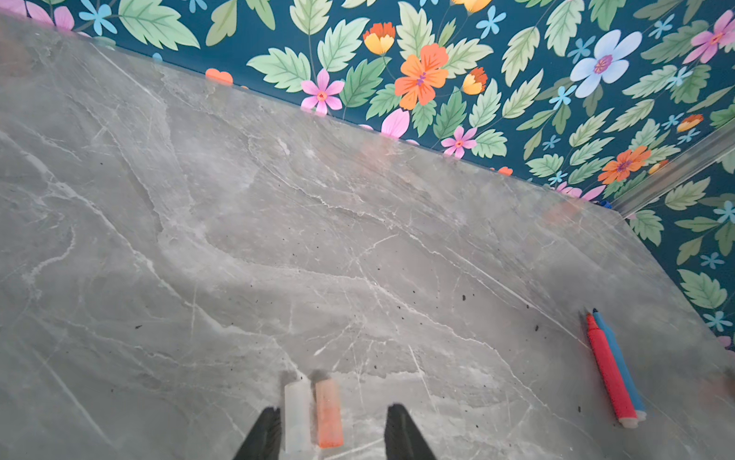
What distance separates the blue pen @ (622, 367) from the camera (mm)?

About 371 mm from the camera.

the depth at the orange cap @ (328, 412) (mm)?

I'd estimate 194 mm.

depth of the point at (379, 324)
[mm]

266 mm.

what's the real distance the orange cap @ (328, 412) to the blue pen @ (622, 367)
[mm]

roughly 355 mm

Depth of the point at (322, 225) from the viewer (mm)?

Maybe 301 mm.

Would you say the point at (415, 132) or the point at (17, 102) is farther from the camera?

The more distant is the point at (415, 132).

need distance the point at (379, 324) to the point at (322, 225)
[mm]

Around 102 mm.

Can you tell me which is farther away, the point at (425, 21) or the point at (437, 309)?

I think the point at (425, 21).

